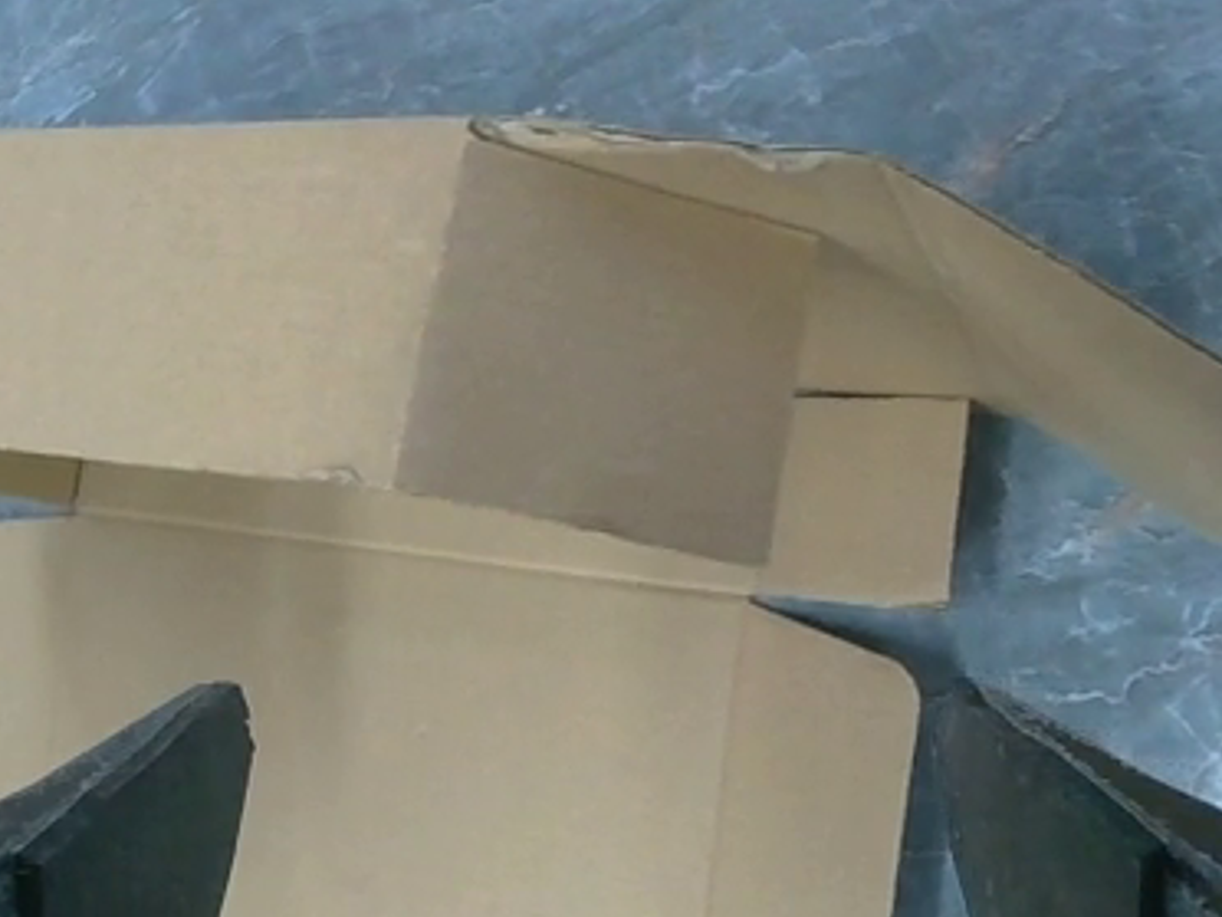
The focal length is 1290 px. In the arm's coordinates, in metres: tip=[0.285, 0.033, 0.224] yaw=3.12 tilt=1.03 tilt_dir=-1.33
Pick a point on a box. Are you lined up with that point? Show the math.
Box: at (438, 432)
Where the gripper would land if lowered straight down: (910, 685)
Offset right in the picture ≈ -0.036 m
Offset up in the picture ≈ 0.040 m
Picture right, in the arm's axes = (cos(yaw), sin(yaw)) = (cos(3.12), sin(3.12)) = (-1.000, 0.022)
Picture up, in the arm's axes = (-sin(yaw), cos(yaw)) = (-0.022, -1.000)
Move = offset right * picture right + offset up * picture up = -0.036 * (-1.000, 0.022) + 0.040 * (-0.022, -1.000) = (0.035, -0.041) m
New position = tip + move = (0.285, 0.033) + (0.035, -0.041) = (0.320, -0.008) m
Distance to move = sqrt(0.035^2 + (-0.041)^2) = 0.054 m
Lined up (within 0.02 m)? 0.054 >= 0.02, so no
